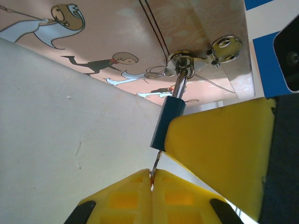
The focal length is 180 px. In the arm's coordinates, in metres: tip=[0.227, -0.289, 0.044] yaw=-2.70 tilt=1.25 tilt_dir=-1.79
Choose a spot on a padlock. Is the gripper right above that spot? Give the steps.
Padlock: at (167, 122)
Going straight down, the gripper lands at: (103, 181)
Gap right in the image ≈ -0.016 m (measured parallel to the ground, though from here the point appears right of the landing spot)
Gap up in the image ≈ 0.023 m
Image right, in the arm's axes = (cos(yaw), sin(yaw)) = (cos(-2.70), sin(-2.70)) = (-0.904, -0.427)
Image up, in the arm's axes = (-sin(yaw), cos(yaw)) = (0.427, -0.904)
Move = gap right · image right + gap up · image up = -0.016 · (-0.904, -0.427) + 0.023 · (0.427, -0.904) = (0.024, -0.014) m
Goal = tip + move = (0.227, -0.289) + (0.024, -0.014) = (0.251, -0.303) m
Length of the move = √(0.024² + (-0.014)²) = 0.028 m
Lined up (within 0.02 m)? 0.028 ≥ 0.02, so no
